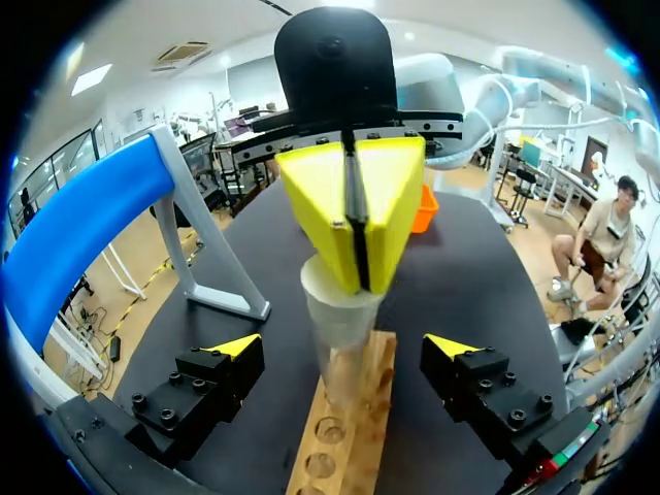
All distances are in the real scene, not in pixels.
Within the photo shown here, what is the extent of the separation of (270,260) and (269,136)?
297mm

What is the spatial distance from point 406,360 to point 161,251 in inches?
95.15

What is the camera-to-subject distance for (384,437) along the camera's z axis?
0.525ft

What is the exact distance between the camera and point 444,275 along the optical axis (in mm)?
350

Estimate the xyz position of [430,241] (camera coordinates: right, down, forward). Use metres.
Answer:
(0.184, -0.033, 0.421)

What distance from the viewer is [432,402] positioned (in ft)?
0.64

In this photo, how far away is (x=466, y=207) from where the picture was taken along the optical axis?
54.4 centimetres

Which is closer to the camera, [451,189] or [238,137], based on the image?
[238,137]

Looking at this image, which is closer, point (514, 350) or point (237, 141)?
point (514, 350)

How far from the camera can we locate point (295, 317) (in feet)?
0.96

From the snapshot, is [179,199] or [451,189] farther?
[451,189]

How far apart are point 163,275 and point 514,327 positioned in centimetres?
214.4

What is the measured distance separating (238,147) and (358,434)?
258 millimetres

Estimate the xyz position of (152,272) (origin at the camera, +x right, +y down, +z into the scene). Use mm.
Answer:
(-1736, 136, 1458)

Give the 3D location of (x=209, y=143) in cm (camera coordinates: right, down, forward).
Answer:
(-88.2, -77.0, 113.6)

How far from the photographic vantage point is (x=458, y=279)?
34.0 centimetres

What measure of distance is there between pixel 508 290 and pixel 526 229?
8.131ft

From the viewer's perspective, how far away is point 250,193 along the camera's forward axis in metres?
2.24

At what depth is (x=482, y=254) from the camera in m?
0.39

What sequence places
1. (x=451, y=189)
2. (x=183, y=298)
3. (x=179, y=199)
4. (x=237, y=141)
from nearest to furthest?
(x=179, y=199) < (x=183, y=298) < (x=237, y=141) < (x=451, y=189)

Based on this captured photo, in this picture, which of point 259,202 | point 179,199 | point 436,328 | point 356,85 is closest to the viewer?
point 356,85

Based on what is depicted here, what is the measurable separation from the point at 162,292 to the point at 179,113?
1968 mm

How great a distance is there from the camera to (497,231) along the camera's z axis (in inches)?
18.07
